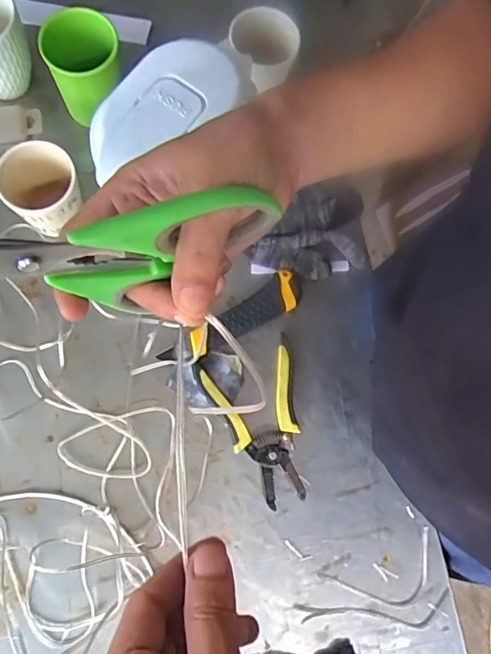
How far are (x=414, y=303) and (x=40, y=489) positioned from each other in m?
0.39

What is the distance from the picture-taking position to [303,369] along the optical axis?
53.9 centimetres

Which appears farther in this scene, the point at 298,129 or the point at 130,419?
the point at 130,419

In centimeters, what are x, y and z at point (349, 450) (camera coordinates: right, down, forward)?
(10.6, 12.6, 52.5)

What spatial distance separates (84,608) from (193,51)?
19.67 inches

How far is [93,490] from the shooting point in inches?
19.68

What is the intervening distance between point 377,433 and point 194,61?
328 millimetres

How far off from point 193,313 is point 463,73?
0.23 meters

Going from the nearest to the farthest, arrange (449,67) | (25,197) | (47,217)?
(449,67)
(47,217)
(25,197)

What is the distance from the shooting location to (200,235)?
226 millimetres

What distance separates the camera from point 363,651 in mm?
500

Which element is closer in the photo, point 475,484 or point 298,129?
point 298,129

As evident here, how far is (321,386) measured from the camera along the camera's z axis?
0.54m

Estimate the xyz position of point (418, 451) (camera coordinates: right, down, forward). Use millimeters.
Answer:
(128, 92, 384)

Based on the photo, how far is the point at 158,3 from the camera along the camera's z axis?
658 mm

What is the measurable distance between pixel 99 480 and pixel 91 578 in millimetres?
91

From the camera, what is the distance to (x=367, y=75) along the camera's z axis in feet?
0.96

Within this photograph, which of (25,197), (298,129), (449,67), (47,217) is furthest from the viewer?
(25,197)

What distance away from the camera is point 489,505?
334 mm

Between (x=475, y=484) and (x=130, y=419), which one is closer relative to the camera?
(x=475, y=484)

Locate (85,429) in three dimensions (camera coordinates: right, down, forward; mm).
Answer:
(-161, 102, 501)

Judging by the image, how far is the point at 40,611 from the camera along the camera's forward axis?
1.564ft

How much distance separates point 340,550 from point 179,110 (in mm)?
436
